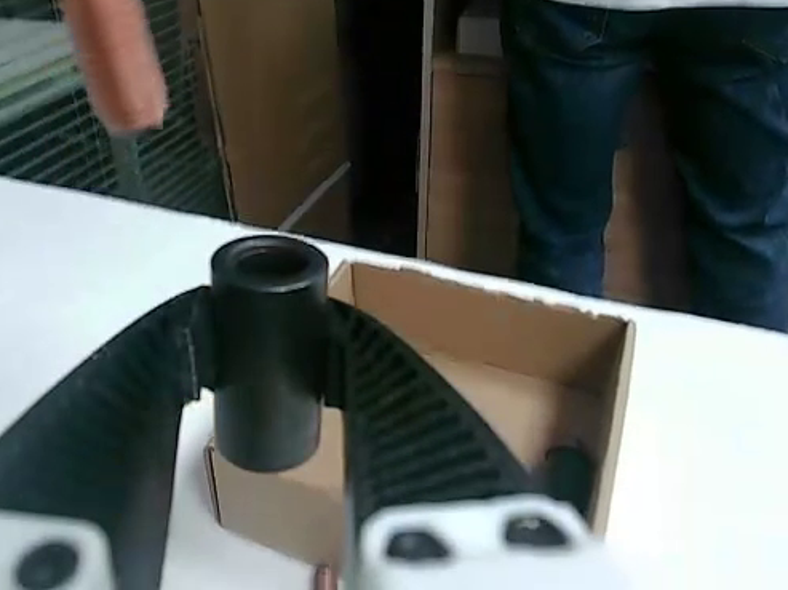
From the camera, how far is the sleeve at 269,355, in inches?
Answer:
5.0
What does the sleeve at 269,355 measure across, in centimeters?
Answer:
2.0
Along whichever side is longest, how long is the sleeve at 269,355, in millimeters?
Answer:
46
